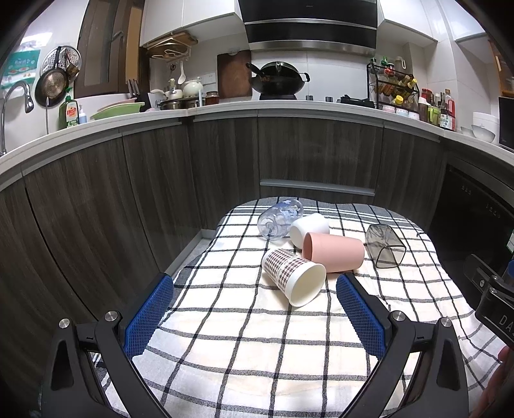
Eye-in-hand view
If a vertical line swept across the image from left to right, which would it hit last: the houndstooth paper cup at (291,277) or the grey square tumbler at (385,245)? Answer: the grey square tumbler
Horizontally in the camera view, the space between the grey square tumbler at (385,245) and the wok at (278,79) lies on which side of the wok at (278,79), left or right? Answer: right
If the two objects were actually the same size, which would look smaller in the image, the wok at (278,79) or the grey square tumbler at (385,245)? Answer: the wok
